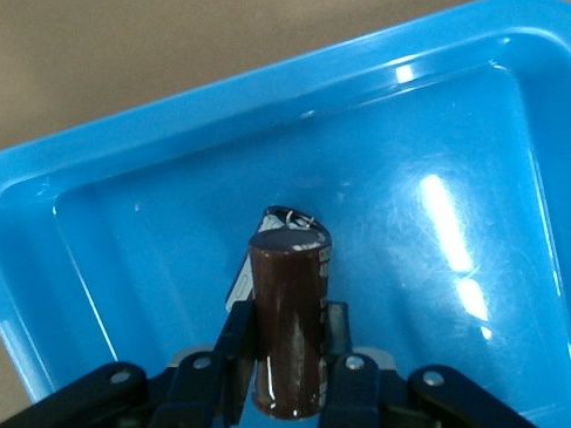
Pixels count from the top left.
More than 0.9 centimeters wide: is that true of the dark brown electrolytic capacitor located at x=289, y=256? Yes
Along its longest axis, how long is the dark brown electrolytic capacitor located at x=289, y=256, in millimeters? Physically, the dark brown electrolytic capacitor located at x=289, y=256 is about 63 millimeters in length.
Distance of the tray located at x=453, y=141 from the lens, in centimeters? The tray located at x=453, y=141 sits 19.2 centimeters from the camera.
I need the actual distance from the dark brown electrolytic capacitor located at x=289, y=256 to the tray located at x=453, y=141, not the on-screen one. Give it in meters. The tray located at x=453, y=141 lies at a distance from the dark brown electrolytic capacitor located at x=289, y=256 of about 0.092 meters.
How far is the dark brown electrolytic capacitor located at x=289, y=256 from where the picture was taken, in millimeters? Measured from the camera, the dark brown electrolytic capacitor located at x=289, y=256 is 142 millimeters away.
